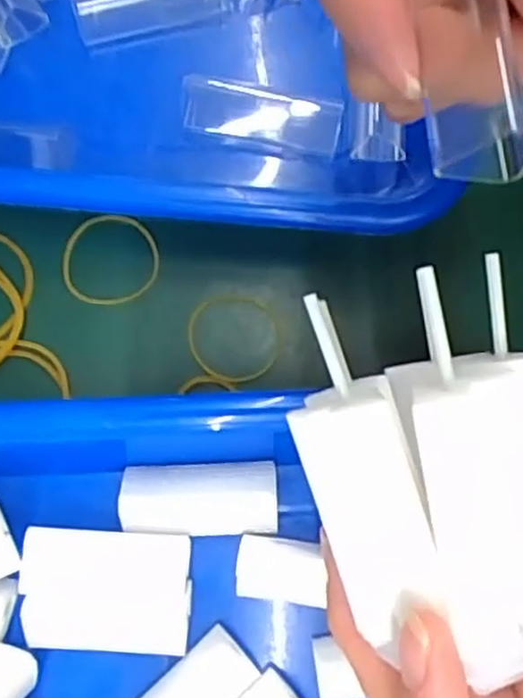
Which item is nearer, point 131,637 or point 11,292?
point 131,637

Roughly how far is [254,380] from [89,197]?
77 mm

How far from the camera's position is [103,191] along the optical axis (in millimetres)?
216

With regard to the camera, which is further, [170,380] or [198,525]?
[170,380]

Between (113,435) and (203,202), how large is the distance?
2.94 inches

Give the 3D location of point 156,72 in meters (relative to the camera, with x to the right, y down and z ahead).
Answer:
(-0.037, -0.098, 0.251)

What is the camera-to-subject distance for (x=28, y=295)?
0.785ft

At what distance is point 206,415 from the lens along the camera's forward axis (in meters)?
0.199

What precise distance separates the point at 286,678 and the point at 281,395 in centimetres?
8.0

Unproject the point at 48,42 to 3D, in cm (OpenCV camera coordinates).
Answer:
(-7.6, -11.0, 25.3)

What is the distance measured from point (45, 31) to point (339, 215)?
130 millimetres

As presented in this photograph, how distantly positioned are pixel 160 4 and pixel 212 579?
0.647 ft

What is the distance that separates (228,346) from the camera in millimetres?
235

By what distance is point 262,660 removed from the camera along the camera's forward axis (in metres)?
0.207

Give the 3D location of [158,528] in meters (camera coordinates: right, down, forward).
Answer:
(-0.030, 0.052, 0.208)

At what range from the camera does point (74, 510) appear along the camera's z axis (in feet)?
0.710

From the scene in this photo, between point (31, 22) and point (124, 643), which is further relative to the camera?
point (31, 22)

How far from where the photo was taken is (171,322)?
0.788ft

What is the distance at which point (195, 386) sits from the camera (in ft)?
0.763

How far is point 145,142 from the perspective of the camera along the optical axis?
0.242m

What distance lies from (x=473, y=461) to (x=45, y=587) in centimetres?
13.2
